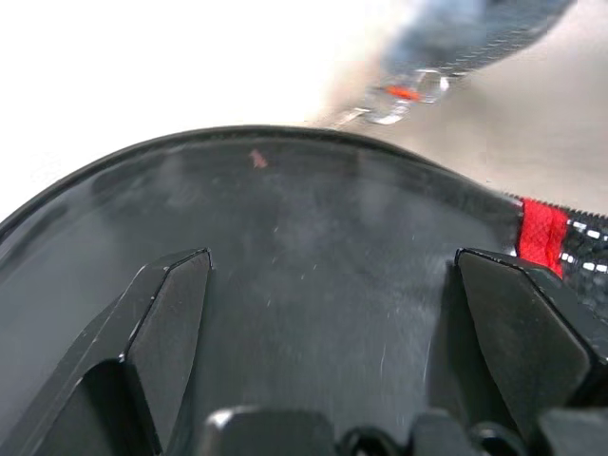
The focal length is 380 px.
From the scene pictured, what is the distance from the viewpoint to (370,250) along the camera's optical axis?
11.5 centimetres

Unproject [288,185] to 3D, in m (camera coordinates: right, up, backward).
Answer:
(-0.005, 0.016, -0.132)

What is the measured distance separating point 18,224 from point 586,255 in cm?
17.5

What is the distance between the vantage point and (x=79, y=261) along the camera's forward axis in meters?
0.114

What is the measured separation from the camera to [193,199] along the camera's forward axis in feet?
0.424

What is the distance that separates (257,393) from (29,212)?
0.326ft

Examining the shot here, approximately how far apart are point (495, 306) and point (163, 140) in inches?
4.94

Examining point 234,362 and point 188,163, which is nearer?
point 234,362

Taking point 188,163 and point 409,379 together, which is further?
point 188,163

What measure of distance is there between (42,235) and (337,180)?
9.9 cm

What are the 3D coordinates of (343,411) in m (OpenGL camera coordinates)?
(0.009, -0.042, -0.085)

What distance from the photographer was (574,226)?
11.0 centimetres

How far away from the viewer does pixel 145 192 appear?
130 mm

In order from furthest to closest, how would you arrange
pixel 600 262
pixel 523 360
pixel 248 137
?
pixel 248 137 → pixel 600 262 → pixel 523 360

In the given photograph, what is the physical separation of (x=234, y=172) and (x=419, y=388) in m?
0.091

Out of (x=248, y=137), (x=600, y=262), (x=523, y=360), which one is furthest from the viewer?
(x=248, y=137)

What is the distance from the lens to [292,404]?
3.43 inches

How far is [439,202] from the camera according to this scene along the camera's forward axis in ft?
0.397

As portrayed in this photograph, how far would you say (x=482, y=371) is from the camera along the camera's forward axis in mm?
84

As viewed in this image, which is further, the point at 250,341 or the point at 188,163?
the point at 188,163

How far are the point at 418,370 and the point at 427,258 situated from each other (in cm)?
3.4

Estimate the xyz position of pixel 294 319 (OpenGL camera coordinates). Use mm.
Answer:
(-2, -25, -102)

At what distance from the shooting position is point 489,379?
83mm
